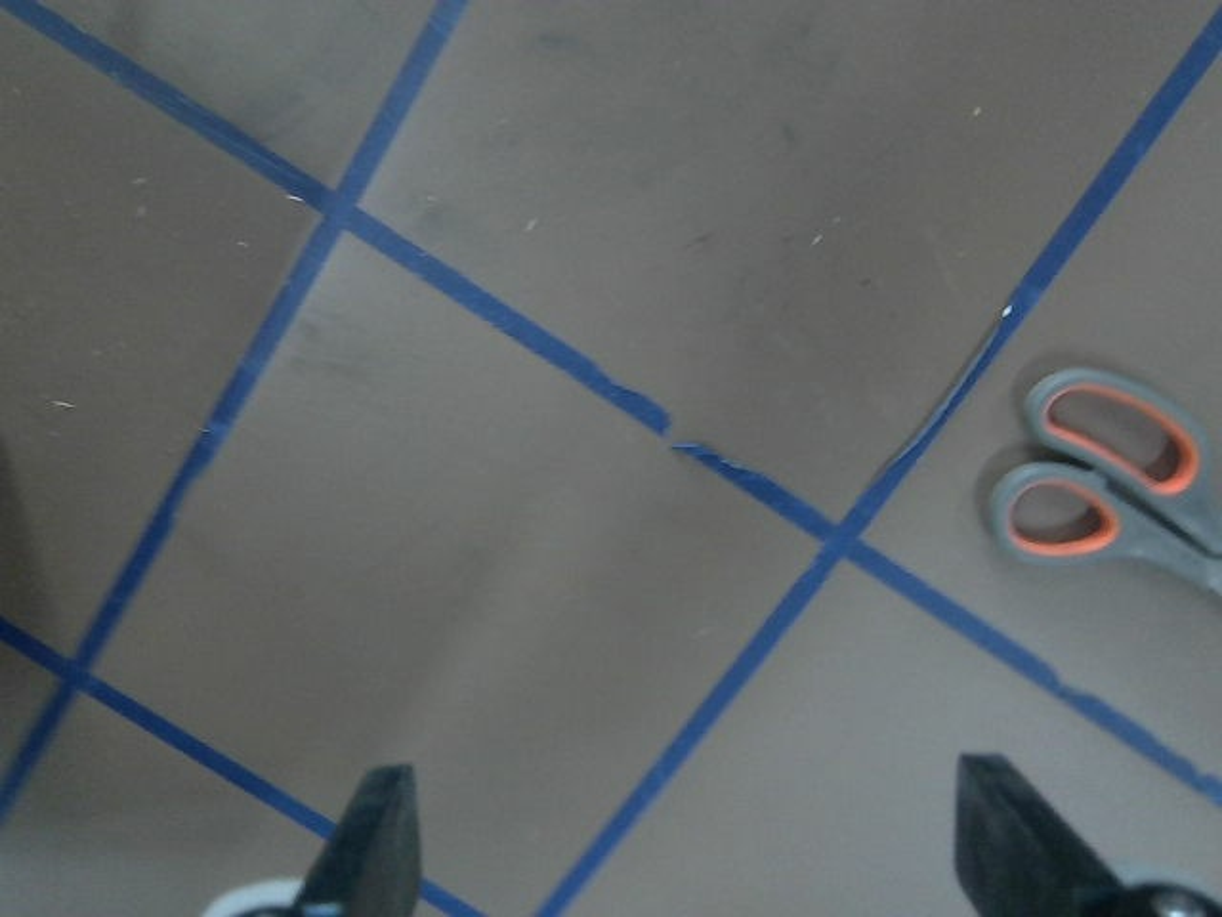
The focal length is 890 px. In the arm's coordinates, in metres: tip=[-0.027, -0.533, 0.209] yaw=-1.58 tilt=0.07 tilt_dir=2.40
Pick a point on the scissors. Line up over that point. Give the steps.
Scissors: pixel (1152, 514)
Going straight down, the gripper lands at: (671, 527)
Offset right in the picture ≈ 0.185 m
Offset up in the picture ≈ 0.005 m
Picture right, in the arm's axes = (cos(yaw), sin(yaw)) = (cos(-1.58), sin(-1.58)) = (-0.009, -1.000)
Picture up, in the arm's axes = (-sin(yaw), cos(yaw)) = (1.000, -0.009)
Move = offset right * picture right + offset up * picture up = 0.185 * (-0.009, -1.000) + 0.005 * (1.000, -0.009) = (0.003, -0.185) m
Goal = tip + move = (-0.027, -0.533) + (0.003, -0.185) = (-0.024, -0.718) m
Length of the move = sqrt(0.003^2 + (-0.185)^2) = 0.185 m
Lined up before moving (within 0.02 m)? 0.185 >= 0.02, so no
